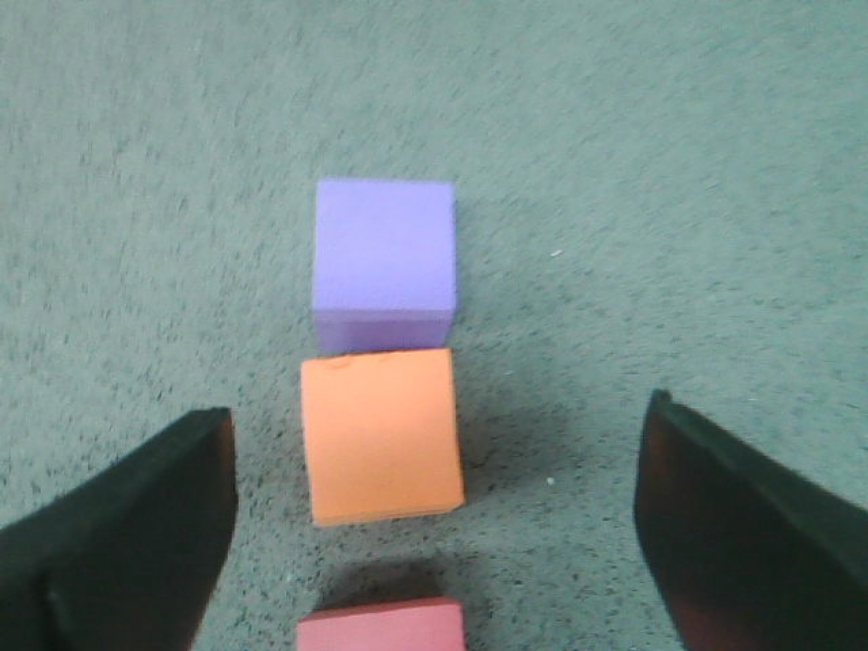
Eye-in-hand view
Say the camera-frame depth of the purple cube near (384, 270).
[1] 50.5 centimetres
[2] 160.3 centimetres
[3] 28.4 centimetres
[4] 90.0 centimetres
3
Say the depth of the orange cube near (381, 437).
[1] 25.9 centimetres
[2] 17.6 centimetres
1
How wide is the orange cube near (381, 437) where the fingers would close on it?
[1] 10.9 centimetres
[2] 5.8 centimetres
2
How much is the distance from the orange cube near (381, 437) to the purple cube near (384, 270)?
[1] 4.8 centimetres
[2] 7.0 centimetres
2
